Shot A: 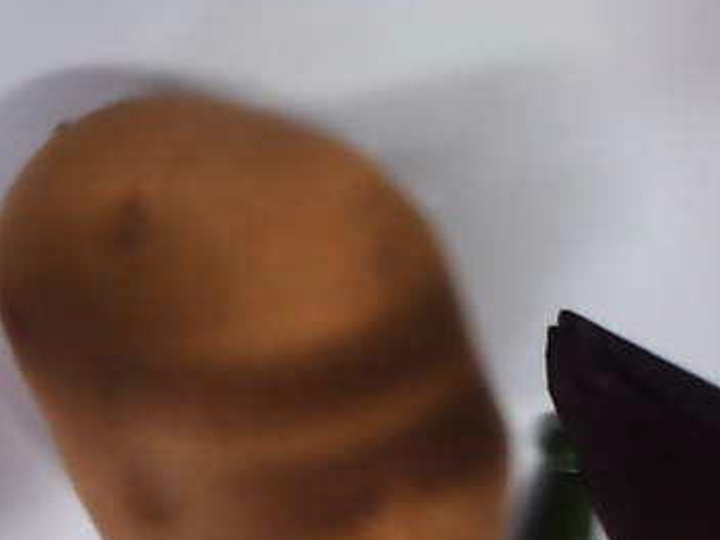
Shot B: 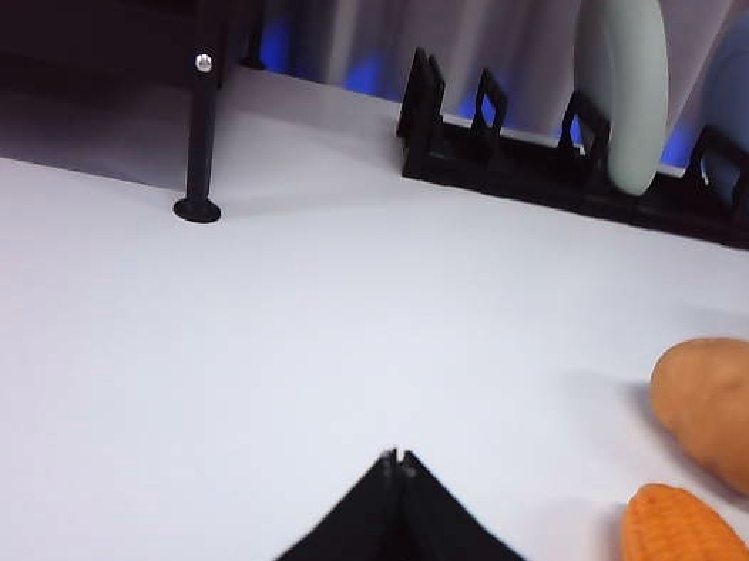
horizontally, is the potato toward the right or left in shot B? right
